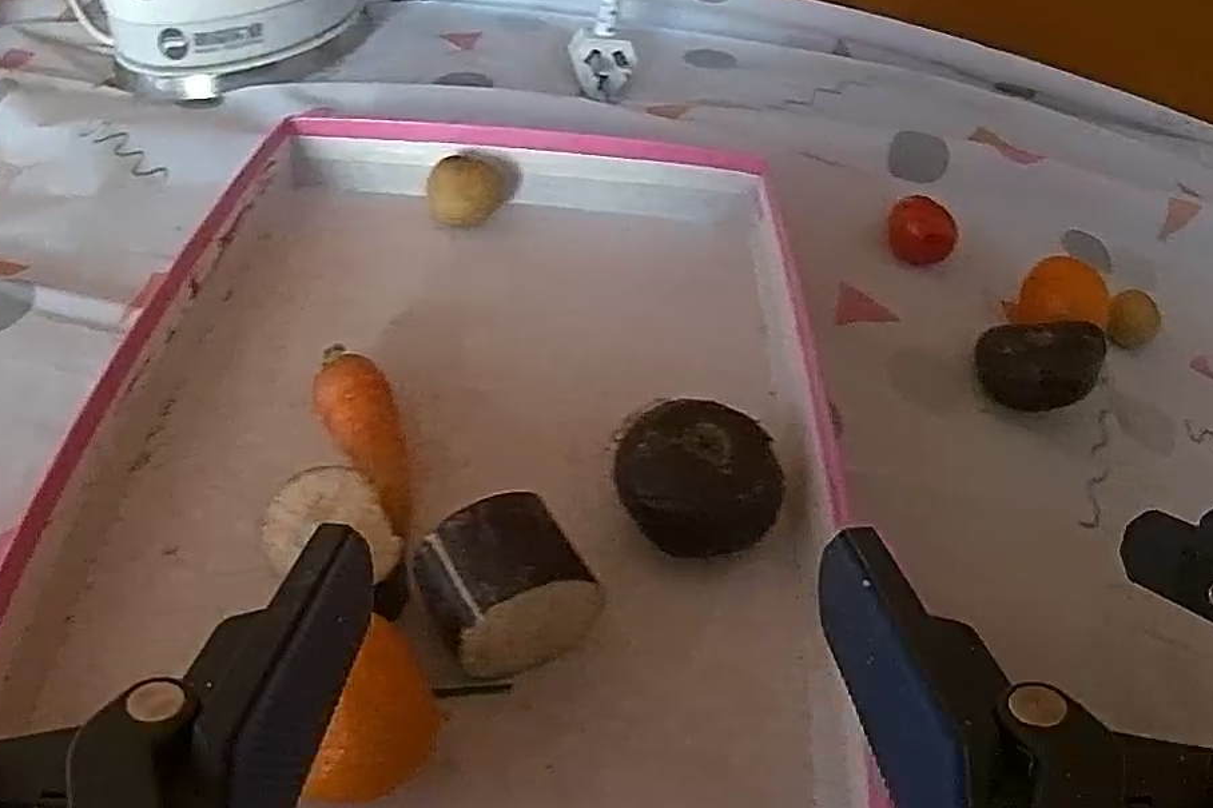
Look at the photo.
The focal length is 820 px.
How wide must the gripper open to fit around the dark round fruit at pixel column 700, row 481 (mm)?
About 42 mm
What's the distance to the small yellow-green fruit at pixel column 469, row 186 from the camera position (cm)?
About 29.1 cm
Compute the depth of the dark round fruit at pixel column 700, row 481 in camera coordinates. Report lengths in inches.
About 7.5 in
